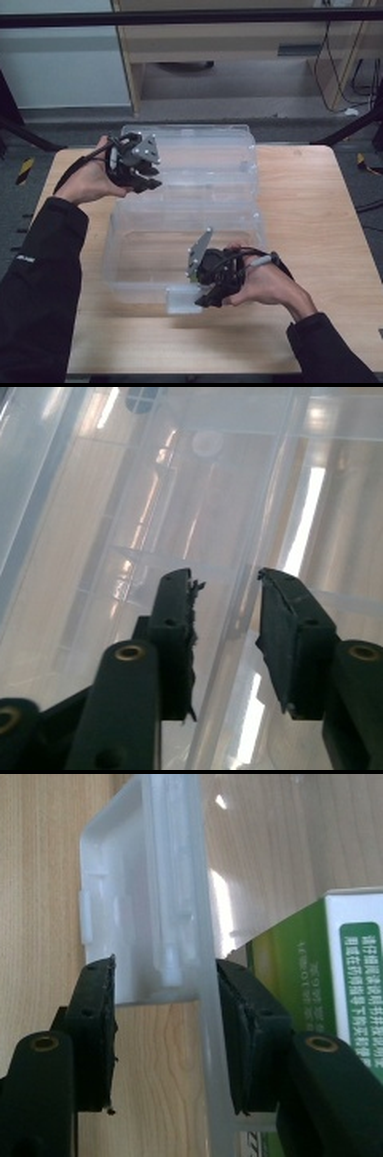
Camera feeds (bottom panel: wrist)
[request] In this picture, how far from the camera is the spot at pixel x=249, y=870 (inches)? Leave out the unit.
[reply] 7.4
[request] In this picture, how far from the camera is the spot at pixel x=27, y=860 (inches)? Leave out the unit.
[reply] 6.8
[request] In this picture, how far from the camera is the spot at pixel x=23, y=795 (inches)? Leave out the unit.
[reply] 7.0
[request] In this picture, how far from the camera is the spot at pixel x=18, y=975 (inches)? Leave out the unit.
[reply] 6.5
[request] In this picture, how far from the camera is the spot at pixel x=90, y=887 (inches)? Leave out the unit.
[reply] 4.6
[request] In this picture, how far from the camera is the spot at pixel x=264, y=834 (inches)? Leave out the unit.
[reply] 7.5
